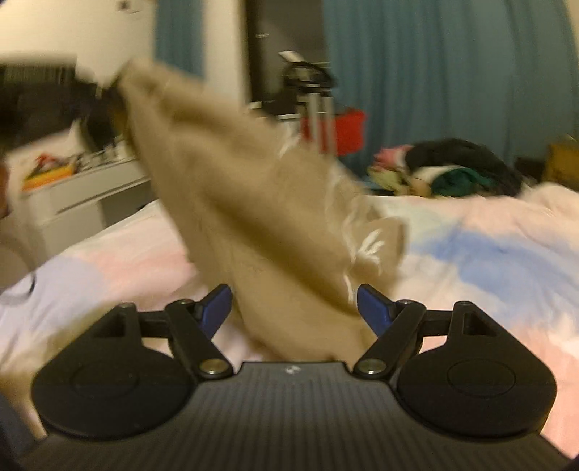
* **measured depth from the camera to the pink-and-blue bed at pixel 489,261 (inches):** 12
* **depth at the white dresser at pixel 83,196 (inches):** 39
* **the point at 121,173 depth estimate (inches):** 48
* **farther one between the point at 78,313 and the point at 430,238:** point at 430,238
